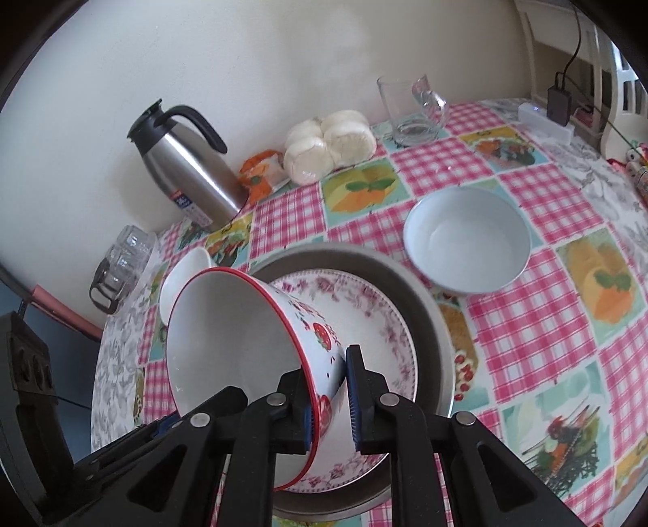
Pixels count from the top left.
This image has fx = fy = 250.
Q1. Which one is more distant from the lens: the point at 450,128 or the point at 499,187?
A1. The point at 450,128.

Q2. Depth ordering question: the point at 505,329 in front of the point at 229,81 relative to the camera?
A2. Yes.

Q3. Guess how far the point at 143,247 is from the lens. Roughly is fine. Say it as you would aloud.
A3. Fifty-two centimetres.

